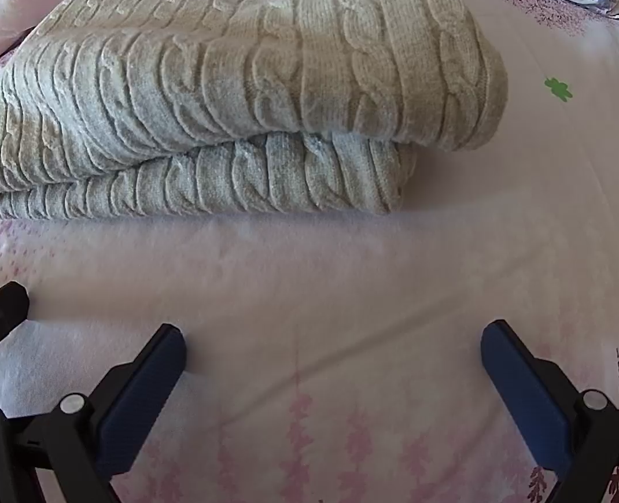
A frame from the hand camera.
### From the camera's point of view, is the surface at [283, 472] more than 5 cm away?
yes

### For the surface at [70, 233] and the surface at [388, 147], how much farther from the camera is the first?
approximately 3.1 cm

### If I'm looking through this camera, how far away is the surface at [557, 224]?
approximately 12.4 cm

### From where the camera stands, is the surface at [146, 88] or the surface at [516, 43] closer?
the surface at [146, 88]

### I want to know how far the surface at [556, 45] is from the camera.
approximately 19.0 cm

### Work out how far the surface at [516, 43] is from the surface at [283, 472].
approximately 28.1 cm

